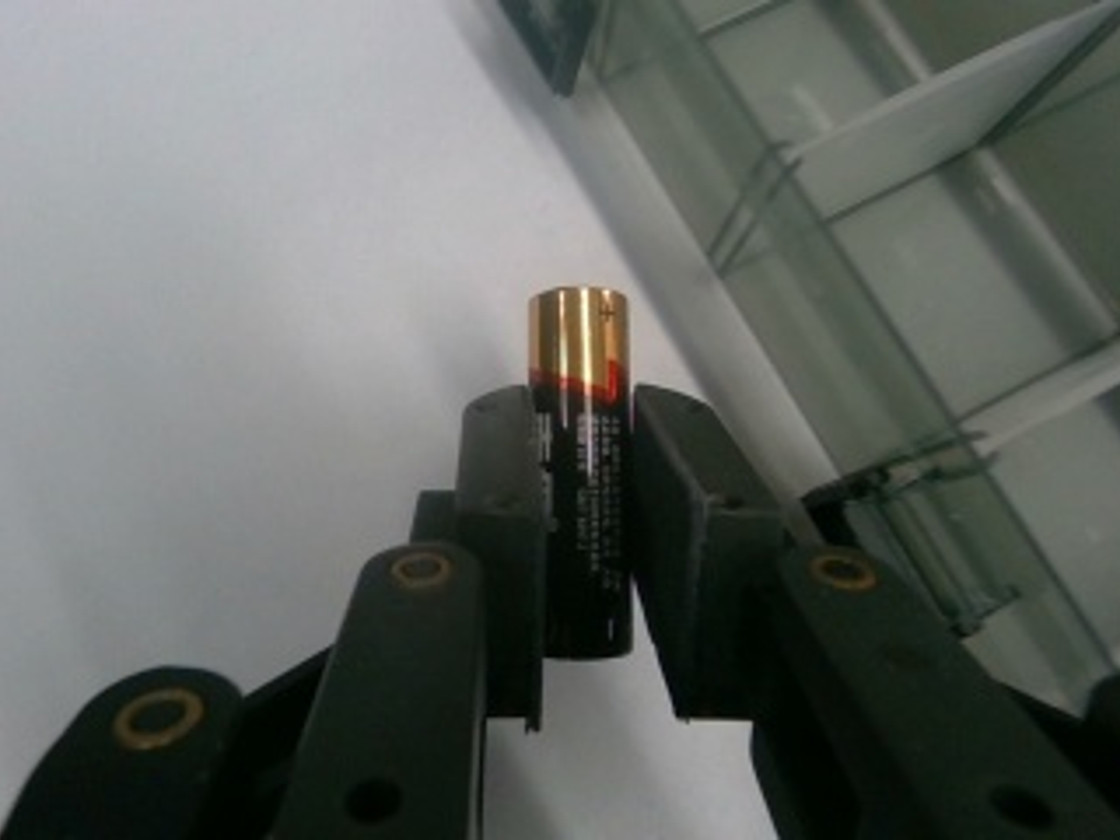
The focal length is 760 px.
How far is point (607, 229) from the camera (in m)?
0.155
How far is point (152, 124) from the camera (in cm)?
16.1
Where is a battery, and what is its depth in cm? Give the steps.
Location: (579, 316)
Endpoints: (578, 288), (582, 655)
Size in pixels = √((582 - 578)² + (655 - 288)²) = 367 px
True size ≈ 4.8 cm
Distance from the camera = focal length × true size / size in pixels = 760 × 4.8 / 367 = 9.9 cm
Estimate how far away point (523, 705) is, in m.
0.077
